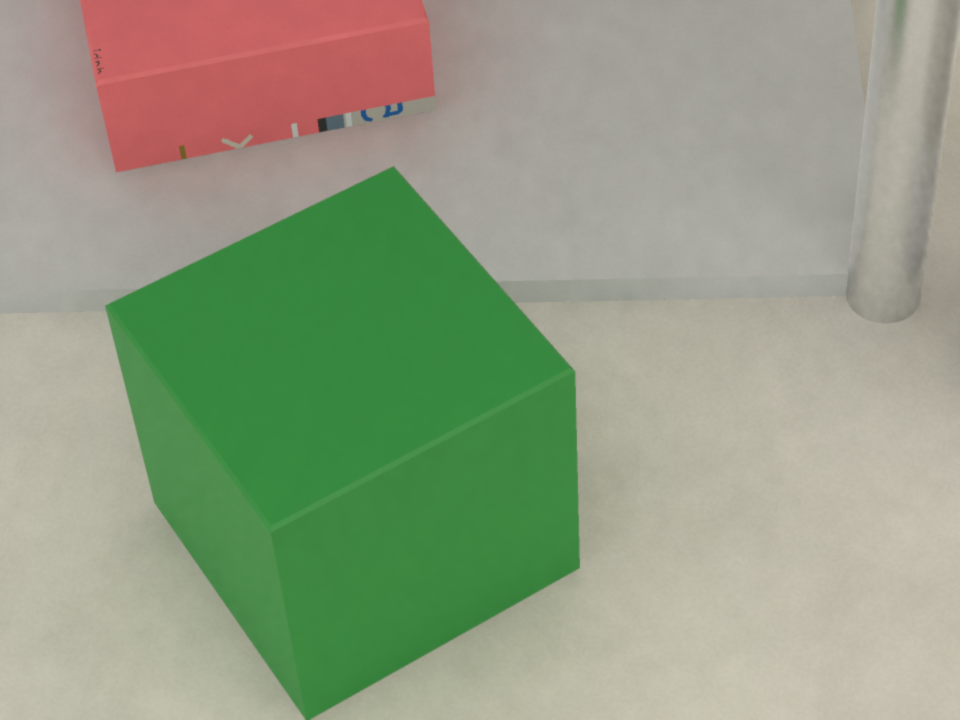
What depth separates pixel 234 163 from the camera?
0.546 meters

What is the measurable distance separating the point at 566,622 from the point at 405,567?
4.4cm

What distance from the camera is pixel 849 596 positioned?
1.548 feet

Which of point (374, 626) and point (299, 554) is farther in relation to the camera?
point (374, 626)

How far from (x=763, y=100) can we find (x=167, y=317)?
17.2 centimetres

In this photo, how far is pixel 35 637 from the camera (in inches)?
18.68

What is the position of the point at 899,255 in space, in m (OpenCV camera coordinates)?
(0.087, -0.022, 0.500)

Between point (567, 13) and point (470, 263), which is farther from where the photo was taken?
point (567, 13)

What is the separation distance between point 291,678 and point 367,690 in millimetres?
18

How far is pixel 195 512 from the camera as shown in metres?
0.460

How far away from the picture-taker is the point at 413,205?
1.504 feet

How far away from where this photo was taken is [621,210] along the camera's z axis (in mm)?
531

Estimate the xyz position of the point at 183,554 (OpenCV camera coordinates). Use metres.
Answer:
(-0.060, 0.039, 0.486)

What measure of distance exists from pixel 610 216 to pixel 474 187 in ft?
0.104

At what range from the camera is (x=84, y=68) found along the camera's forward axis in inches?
22.39

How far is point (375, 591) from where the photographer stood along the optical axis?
1.450ft

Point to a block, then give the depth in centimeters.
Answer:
(353, 436), 42.3 centimeters

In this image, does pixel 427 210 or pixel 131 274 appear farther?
pixel 131 274
